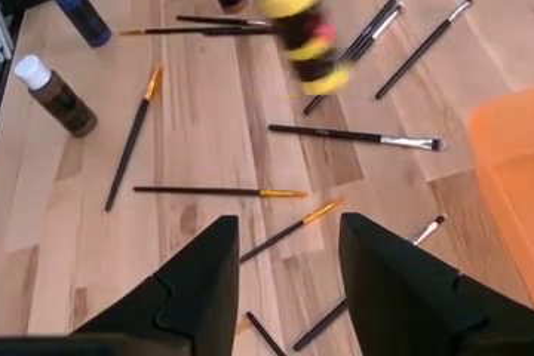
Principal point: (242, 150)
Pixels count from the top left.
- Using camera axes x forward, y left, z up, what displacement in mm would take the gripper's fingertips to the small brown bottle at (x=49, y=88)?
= (356, 205, 77)
